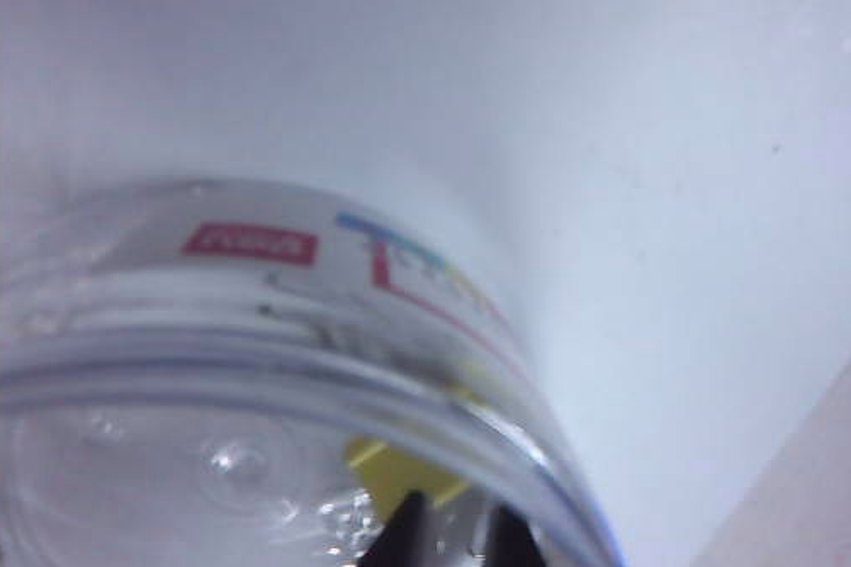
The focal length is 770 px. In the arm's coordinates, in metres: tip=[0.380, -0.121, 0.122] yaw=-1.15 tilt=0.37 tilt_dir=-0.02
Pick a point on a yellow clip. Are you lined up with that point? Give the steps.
Yellow clip: pixel (394, 469)
Going straight down, the gripper lands at: (453, 403)
Offset right in the picture ≈ -0.009 m
Offset up in the picture ≈ -0.016 m
Picture right, in the arm's axes = (cos(yaw), sin(yaw)) = (cos(-1.15), sin(-1.15)) = (0.408, -0.913)
Picture up, in the arm's axes = (-sin(yaw), cos(yaw)) = (0.913, 0.408)
Move = offset right * picture right + offset up * picture up = -0.009 * (0.408, -0.913) + (-0.016) * (0.913, 0.408) = (-0.018, 0.002) m
New position = tip + move = (0.380, -0.121) + (-0.018, 0.002) = (0.362, -0.119) m
Distance to move = sqrt((-0.018)^2 + 0.002^2) = 0.018 m
Lined up (within 0.02 m)? 0.018 < 0.02, so yes
